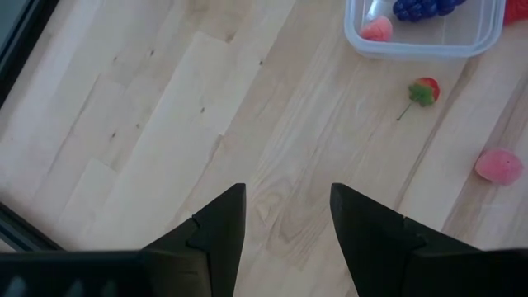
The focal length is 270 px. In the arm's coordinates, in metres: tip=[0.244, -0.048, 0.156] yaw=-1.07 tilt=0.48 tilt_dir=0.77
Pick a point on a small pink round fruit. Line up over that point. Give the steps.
Small pink round fruit: pixel (499, 167)
Going straight down, the gripper lands at: (299, 187)
Gap right in the picture ~ 0.172 m
Gap up in the picture ~ 0.017 m
Picture right, in the arm's axes = (cos(yaw), sin(yaw)) = (cos(-1.07), sin(-1.07)) = (0.480, -0.877)
Picture up, in the arm's axes = (-sin(yaw), cos(yaw)) = (0.877, 0.480)
Move = gap right * picture right + gap up * picture up = 0.172 * (0.480, -0.877) + 0.017 * (0.877, 0.480) = (0.097, -0.143) m
New position = tip + move = (0.244, -0.048) + (0.097, -0.143) = (0.341, -0.191) m
Distance to move = sqrt(0.097**2 + (-0.143)**2) = 0.173 m
Lined up to begin with (within 0.02 m)? 0.173 >= 0.02, so no
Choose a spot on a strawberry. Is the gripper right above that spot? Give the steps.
Strawberry: pixel (424, 90)
Going straight down, the gripper lands at: (299, 187)
Gap right in the picture ~ 0.118 m
Gap up in the picture ~ 0.090 m
Picture right, in the arm's axes = (cos(yaw), sin(yaw)) = (cos(-1.07), sin(-1.07)) = (0.480, -0.877)
Picture up, in the arm's axes = (-sin(yaw), cos(yaw)) = (0.877, 0.480)
Move = gap right * picture right + gap up * picture up = 0.118 * (0.480, -0.877) + 0.090 * (0.877, 0.480) = (0.136, -0.060) m
New position = tip + move = (0.244, -0.048) + (0.136, -0.060) = (0.380, -0.108) m
Distance to move = sqrt(0.136**2 + (-0.060)**2) = 0.149 m
Lined up (within 0.02 m)? 0.149 >= 0.02, so no
